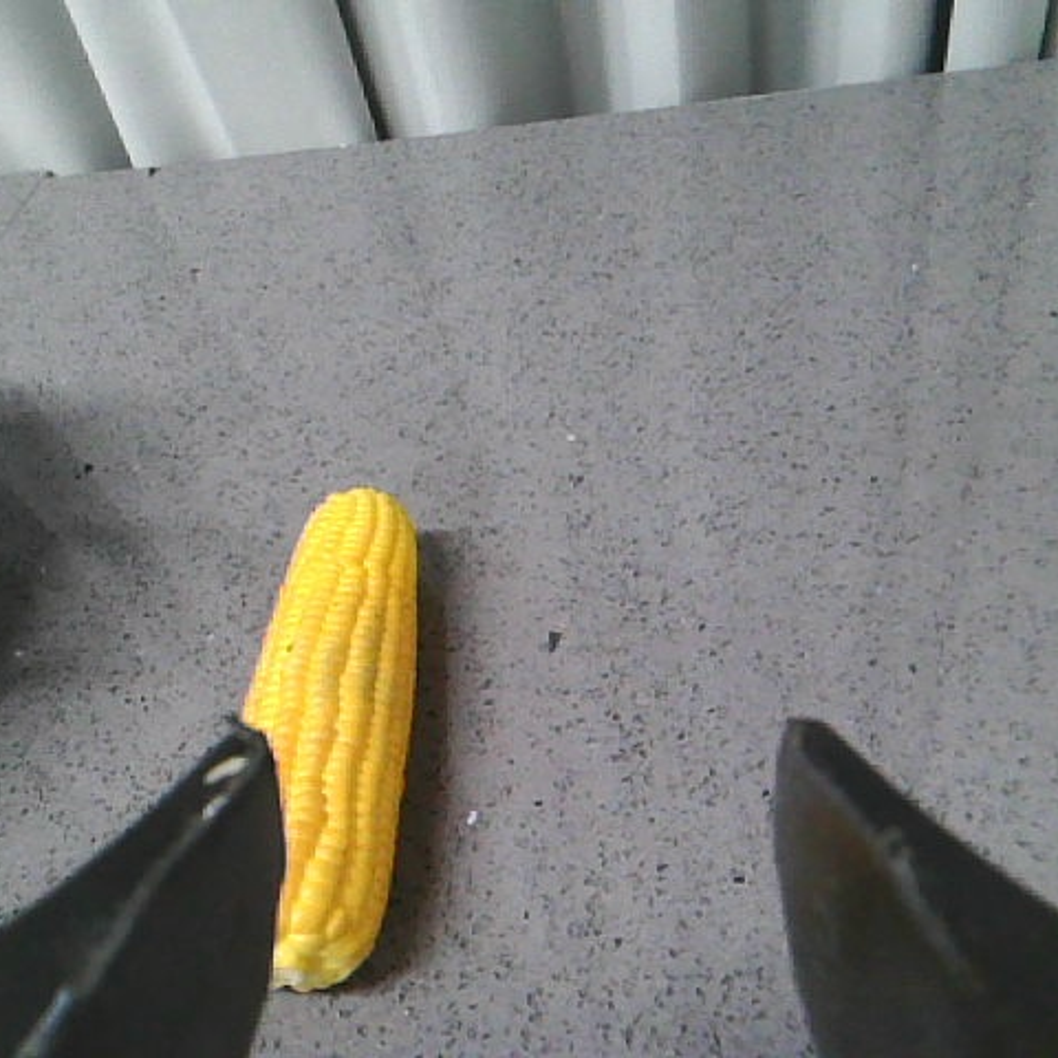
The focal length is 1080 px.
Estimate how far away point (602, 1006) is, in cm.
27.9
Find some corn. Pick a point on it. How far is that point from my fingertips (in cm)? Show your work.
Where the fingertips would meet: at (528, 799), depth ≈ 11.7 cm
Corn: at (329, 699), depth ≈ 29.9 cm
Forward = object depth - fingertip depth = 29.9 - 11.7 = 18.2 cm
Right of the fingertips ≈ -5.4 cm
Down from the fingertips ≈ 2.2 cm
Total distance = √(forward² + right² + down²) = √(18.2² + (-5.4)² + 2.2²) = 19.1 cm
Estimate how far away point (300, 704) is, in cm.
29.7
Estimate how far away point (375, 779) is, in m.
0.293
